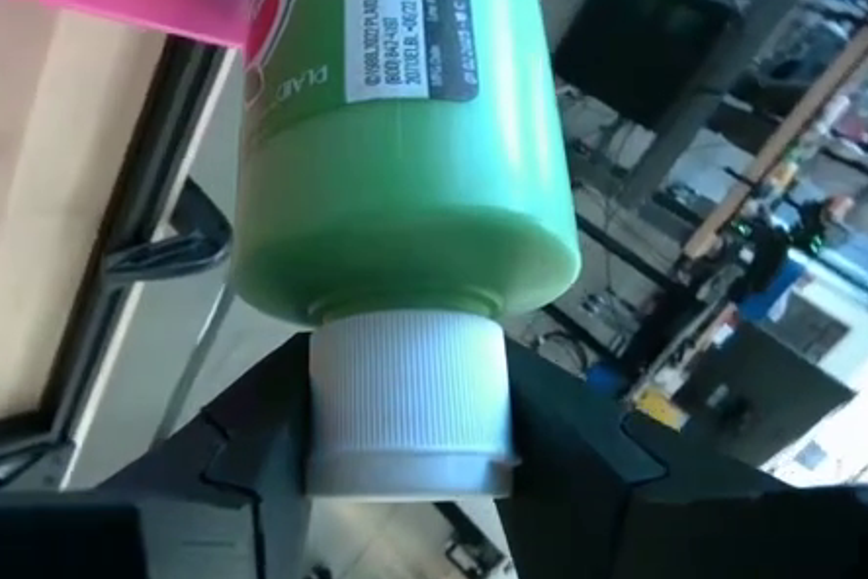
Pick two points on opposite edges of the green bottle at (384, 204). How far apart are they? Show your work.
Actual size: about 4.8 cm
Edges: (239, 204), (571, 204)
Size in the image = 571 - 239 = 332 px
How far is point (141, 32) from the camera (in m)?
0.287
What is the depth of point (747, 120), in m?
2.465
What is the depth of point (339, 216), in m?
0.082
